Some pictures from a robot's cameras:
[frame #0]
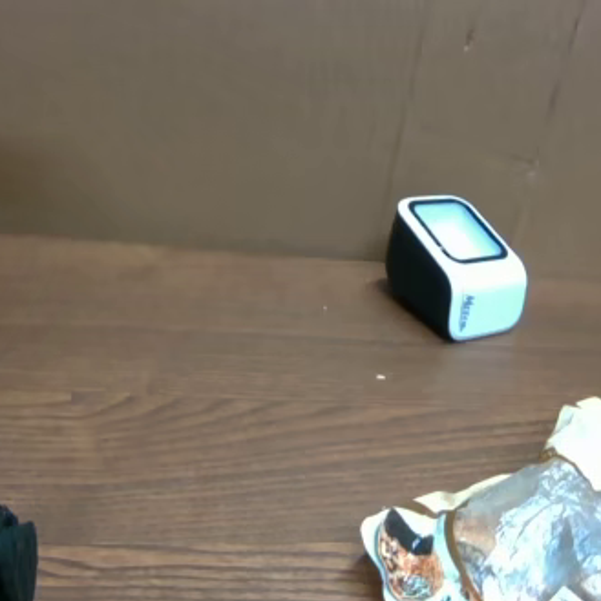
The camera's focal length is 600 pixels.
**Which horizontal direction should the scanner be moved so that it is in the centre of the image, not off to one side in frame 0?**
left

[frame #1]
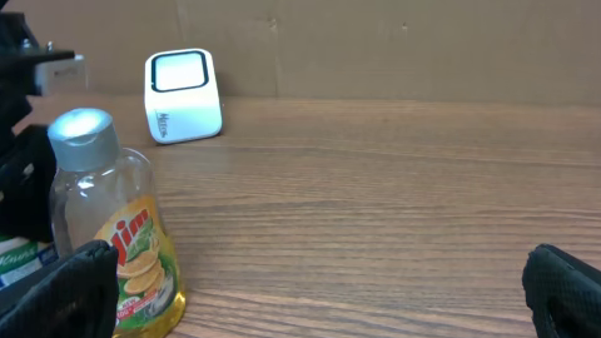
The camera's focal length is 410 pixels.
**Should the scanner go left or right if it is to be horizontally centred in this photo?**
right

